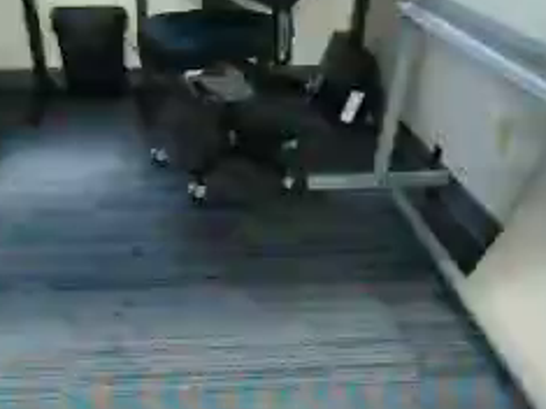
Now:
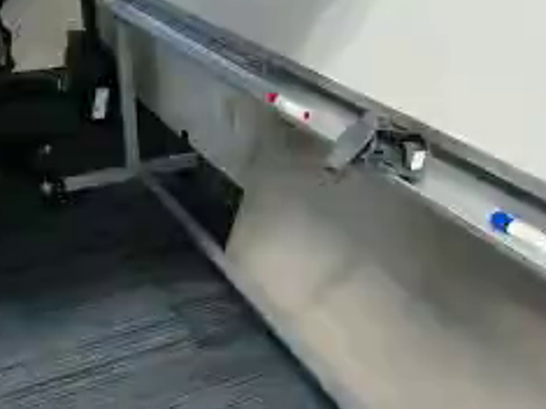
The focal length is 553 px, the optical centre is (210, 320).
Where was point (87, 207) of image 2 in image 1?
[326, 208]
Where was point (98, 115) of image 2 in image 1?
[347, 118]
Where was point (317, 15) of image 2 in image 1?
out of view
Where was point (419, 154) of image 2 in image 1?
out of view
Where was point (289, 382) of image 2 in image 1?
out of view
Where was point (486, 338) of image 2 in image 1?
out of view
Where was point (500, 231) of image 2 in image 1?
out of view
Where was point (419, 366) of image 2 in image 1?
out of view
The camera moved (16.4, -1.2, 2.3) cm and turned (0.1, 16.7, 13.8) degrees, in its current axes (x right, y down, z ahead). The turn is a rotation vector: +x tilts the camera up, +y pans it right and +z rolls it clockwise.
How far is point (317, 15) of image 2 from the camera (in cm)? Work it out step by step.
Same point in image 1: out of view, so can't triangulate
Depth ≈ 92.0 cm
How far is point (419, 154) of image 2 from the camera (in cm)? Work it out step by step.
Same point in image 1: out of view, so can't triangulate
Depth ≈ 76.4 cm
